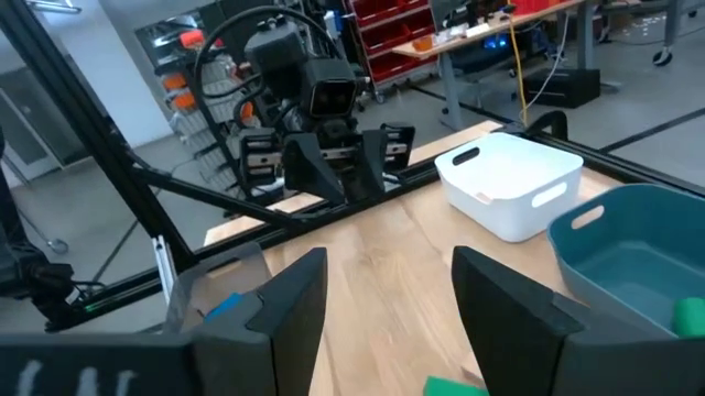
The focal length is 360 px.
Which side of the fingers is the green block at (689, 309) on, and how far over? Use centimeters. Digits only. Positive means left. -28.9
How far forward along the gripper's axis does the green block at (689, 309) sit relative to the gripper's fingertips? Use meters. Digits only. 0.167
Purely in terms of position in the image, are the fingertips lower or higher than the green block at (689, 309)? higher
